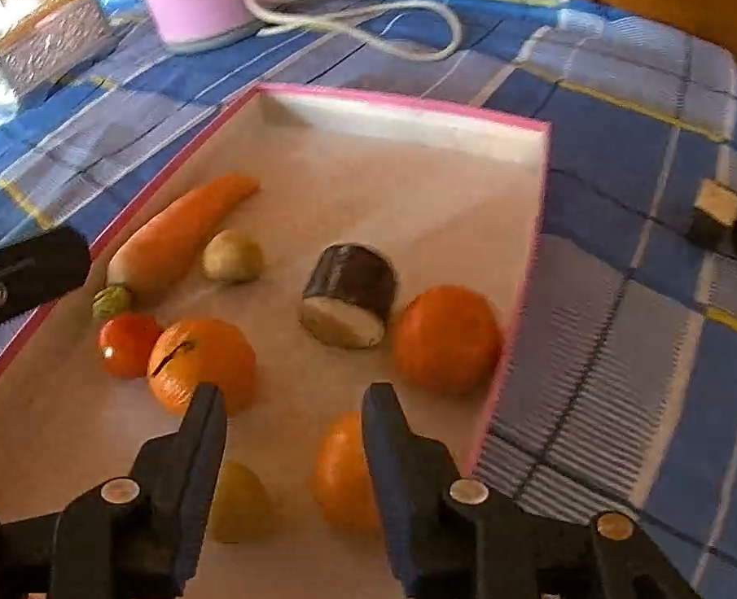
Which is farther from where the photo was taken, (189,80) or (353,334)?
(189,80)

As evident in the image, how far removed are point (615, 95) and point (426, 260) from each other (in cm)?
21.7

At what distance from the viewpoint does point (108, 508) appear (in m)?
0.067

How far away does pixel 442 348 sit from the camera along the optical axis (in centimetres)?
16.7

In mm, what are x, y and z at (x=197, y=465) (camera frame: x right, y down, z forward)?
(-31, 32, 86)

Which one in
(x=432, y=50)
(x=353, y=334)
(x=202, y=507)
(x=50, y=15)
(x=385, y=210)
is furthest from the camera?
(x=50, y=15)

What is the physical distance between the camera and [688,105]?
290 millimetres

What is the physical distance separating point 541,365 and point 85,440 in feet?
0.625

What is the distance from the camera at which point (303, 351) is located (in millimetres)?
204

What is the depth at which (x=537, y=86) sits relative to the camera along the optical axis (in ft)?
1.065

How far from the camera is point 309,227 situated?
0.824 ft

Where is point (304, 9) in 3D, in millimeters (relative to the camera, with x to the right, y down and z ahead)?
(-60, -311, 470)

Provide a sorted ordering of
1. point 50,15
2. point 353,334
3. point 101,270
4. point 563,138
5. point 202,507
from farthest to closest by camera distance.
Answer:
point 50,15 → point 563,138 → point 101,270 → point 353,334 → point 202,507

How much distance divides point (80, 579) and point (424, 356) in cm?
13.1

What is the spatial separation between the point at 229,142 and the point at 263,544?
229mm

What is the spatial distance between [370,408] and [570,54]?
352 mm

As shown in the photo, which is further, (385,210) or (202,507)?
(385,210)

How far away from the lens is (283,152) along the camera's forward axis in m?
0.294

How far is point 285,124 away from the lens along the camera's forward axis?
309 millimetres

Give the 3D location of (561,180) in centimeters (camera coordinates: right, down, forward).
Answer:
(11.1, -6.4, 26.3)

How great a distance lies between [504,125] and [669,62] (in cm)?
20.9

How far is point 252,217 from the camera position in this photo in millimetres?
258

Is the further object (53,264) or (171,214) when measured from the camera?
(171,214)
